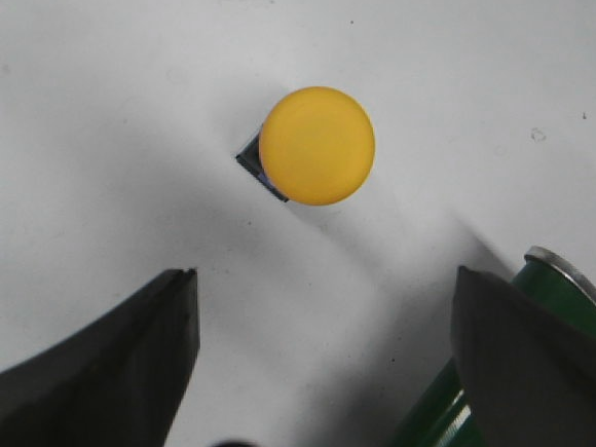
**The yellow button: how wide, in metres? Format: JSON**
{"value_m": 0.04}

